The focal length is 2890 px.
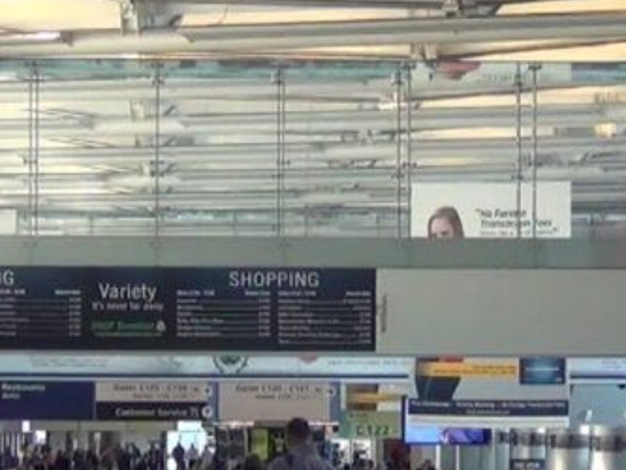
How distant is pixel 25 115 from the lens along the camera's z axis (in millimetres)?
34209

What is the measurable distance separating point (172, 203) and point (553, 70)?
766 cm

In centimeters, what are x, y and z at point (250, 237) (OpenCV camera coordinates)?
(-69, 3, 3215)

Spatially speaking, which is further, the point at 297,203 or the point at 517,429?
the point at 517,429

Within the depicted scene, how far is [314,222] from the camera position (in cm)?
3527

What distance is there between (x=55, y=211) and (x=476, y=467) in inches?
972

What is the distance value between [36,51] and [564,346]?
268 inches

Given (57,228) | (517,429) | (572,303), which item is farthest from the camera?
(517,429)

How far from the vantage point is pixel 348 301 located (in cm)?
3173

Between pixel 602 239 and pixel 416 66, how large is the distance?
3225mm

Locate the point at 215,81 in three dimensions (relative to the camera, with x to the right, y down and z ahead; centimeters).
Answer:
(-115, -180, 3401)

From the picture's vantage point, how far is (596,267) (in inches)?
1240

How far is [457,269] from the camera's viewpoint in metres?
31.7

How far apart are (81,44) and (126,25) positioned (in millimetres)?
1333

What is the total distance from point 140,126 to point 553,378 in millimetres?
10777

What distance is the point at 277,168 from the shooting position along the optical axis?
36.4 meters

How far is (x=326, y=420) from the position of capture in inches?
1683

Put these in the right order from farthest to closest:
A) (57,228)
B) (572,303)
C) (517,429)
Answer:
(517,429) → (57,228) → (572,303)

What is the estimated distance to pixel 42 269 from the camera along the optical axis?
31680mm

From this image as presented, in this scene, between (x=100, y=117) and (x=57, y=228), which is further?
(x=57, y=228)

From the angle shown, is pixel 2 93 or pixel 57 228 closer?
pixel 2 93

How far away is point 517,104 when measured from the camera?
112ft

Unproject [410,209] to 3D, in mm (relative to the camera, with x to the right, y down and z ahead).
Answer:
(1131, -293, 33370)
